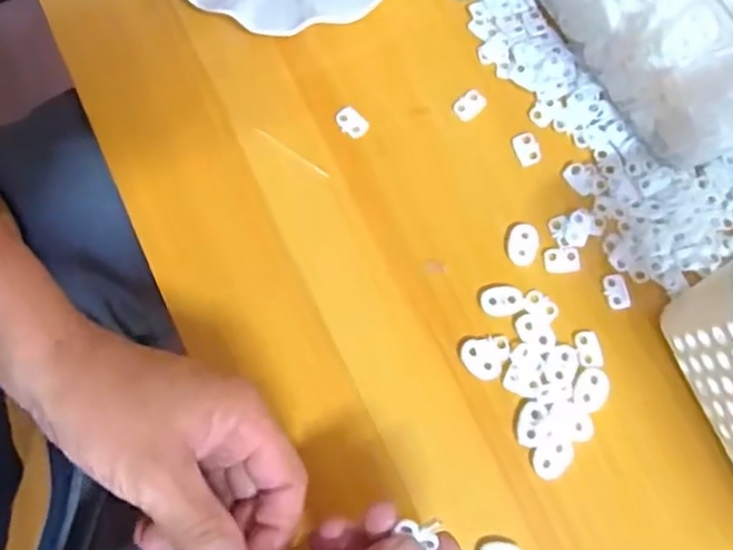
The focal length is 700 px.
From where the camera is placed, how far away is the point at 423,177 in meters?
0.400

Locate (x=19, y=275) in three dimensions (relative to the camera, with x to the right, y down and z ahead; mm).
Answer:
(-150, 0, 293)

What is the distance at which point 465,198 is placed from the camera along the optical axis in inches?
15.66

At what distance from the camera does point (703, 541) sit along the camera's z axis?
37.9cm

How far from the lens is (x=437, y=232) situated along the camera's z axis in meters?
0.394

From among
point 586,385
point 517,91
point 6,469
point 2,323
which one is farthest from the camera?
point 517,91

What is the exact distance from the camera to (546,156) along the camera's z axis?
16.02 inches

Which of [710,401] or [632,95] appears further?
[632,95]

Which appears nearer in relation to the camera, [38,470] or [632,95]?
[38,470]

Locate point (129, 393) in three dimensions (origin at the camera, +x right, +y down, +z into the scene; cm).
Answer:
(-9.8, 4.9, 28.4)

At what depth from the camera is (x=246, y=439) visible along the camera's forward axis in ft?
0.992

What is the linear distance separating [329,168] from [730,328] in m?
0.215

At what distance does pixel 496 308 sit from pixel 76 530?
285 mm

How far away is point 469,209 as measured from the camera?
1.301ft

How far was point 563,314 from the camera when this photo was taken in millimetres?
386

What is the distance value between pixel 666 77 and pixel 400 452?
0.230 meters

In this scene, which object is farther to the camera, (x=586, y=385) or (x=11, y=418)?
(x=586, y=385)

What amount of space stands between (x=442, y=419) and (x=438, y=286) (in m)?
0.070

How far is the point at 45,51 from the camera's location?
92.6 cm

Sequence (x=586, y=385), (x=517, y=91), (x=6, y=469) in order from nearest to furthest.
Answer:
(x=6, y=469) → (x=586, y=385) → (x=517, y=91)

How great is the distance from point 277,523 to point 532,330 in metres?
0.168

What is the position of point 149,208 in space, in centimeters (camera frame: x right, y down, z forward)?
(-12.7, -3.9, 40.2)

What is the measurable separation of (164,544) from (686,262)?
300mm
